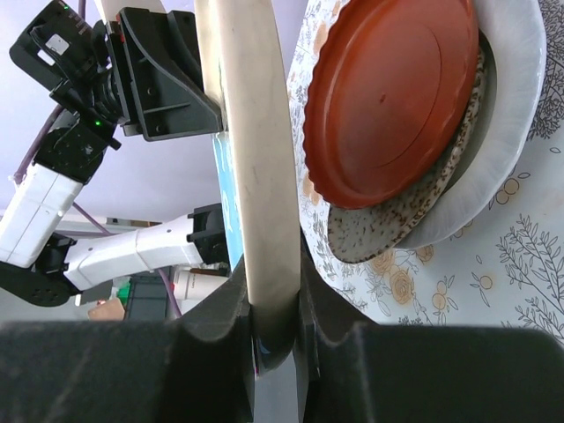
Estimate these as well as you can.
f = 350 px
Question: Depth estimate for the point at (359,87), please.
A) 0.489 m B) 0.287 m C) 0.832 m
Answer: B

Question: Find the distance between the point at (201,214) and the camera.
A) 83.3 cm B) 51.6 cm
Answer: B

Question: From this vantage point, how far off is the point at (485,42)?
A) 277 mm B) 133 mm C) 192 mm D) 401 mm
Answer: C

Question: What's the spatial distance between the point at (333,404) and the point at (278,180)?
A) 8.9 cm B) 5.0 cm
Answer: B

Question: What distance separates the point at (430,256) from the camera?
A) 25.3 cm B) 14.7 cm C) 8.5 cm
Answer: A

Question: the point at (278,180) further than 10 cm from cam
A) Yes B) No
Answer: B

